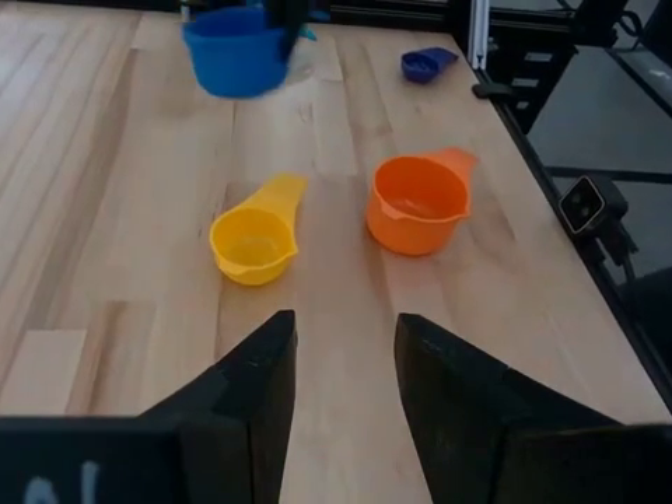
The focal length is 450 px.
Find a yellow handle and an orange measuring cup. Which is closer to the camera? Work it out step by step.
Yellow handle: at (275, 198), depth ≈ 39.0 cm
Orange measuring cup: at (417, 205), depth ≈ 43.9 cm
Compare the depths: 39.0 < 43.9
Closer to the camera: yellow handle
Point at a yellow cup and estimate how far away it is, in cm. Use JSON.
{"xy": [254, 230], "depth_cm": 38.5}
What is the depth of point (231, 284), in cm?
36.7
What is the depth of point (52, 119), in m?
0.48
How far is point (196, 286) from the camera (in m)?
0.36
